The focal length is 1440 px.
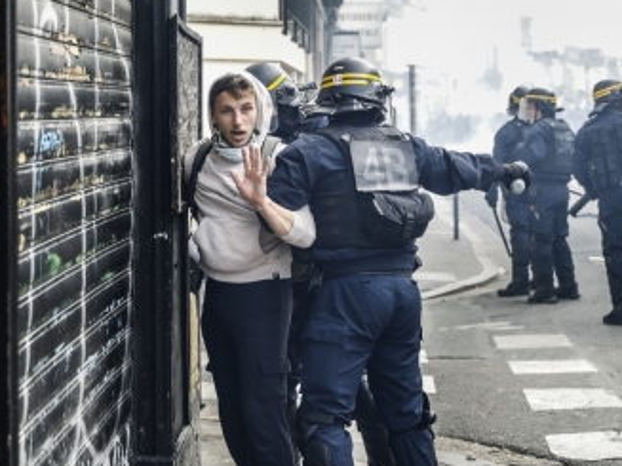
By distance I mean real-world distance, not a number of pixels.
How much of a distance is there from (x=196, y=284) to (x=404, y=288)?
78 cm

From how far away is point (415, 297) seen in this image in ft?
16.7

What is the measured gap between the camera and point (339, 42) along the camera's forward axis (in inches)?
1181

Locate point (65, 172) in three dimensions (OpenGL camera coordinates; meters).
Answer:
(-0.65, 0.16, -3.81)

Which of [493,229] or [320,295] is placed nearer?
[320,295]

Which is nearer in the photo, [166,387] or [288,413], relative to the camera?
[166,387]

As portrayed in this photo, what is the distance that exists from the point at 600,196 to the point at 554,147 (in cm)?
122

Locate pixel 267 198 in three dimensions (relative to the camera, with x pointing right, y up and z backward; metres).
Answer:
(-0.15, 0.11, -4.82)

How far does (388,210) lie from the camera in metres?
4.97

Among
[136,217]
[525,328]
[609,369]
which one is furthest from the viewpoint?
[525,328]

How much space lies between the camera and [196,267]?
5229mm

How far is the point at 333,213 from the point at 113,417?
107 cm

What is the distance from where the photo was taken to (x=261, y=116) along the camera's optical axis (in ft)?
16.4

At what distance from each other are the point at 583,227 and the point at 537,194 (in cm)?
957

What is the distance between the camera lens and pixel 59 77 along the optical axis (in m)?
3.78

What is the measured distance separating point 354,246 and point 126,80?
0.97m

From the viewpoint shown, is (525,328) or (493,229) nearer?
(525,328)

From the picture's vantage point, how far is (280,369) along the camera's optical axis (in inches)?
196

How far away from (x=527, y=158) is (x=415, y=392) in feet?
25.4

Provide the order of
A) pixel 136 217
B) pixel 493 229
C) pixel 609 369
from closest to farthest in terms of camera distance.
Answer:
pixel 136 217 < pixel 609 369 < pixel 493 229

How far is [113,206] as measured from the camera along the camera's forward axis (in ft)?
14.7

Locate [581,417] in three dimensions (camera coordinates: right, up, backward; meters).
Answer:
(1.47, -1.00, -7.85)

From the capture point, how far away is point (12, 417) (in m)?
2.84
